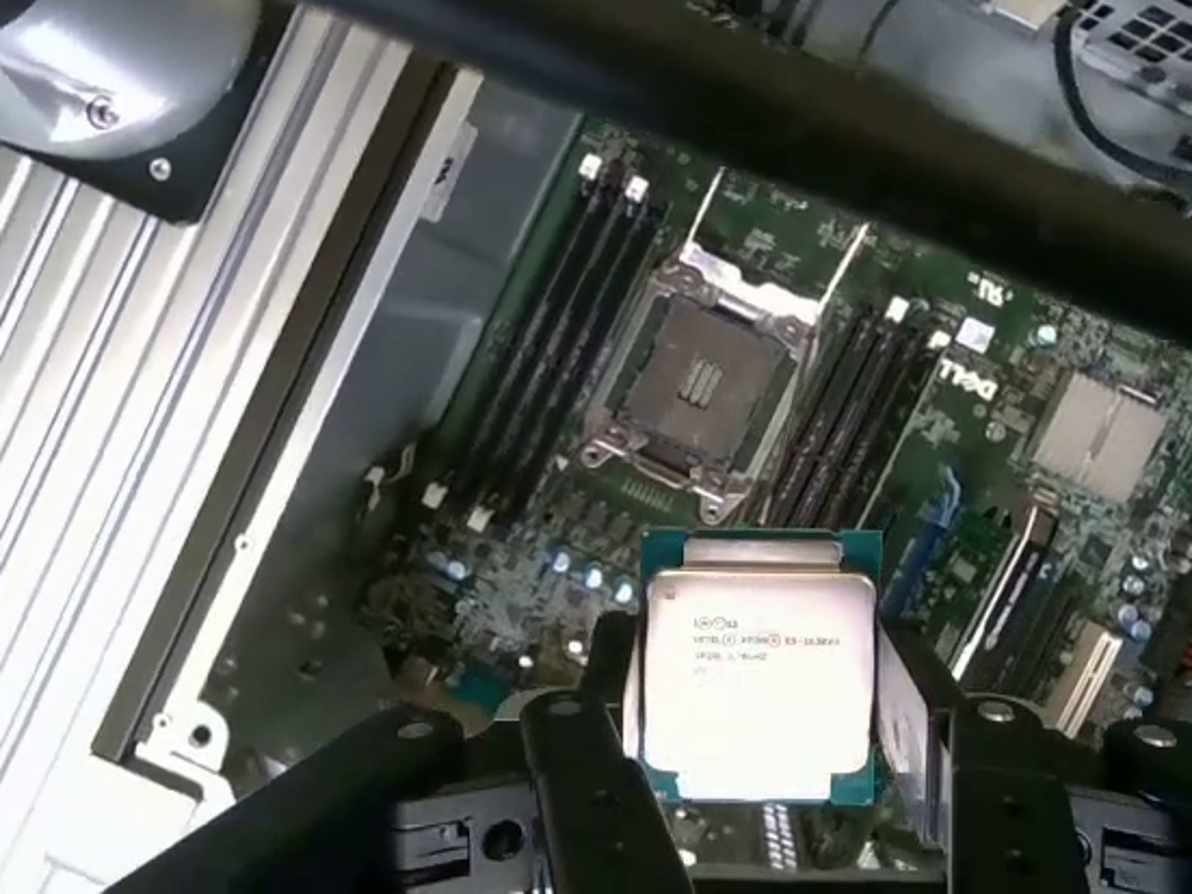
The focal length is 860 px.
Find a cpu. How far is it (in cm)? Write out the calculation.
Pixel: (758, 682)
Edge pixels: (747, 801), (754, 530)
Apparent size = √((754 - 747)² + (801 - 530)²) = 271 px
Real size ≈ 5.0 cm
Depth = focal length × real size / apparent size = 860 × 5.0 / 271 = 15.9 cm
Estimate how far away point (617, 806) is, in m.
0.086
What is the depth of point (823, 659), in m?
0.158
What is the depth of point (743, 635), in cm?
15.8
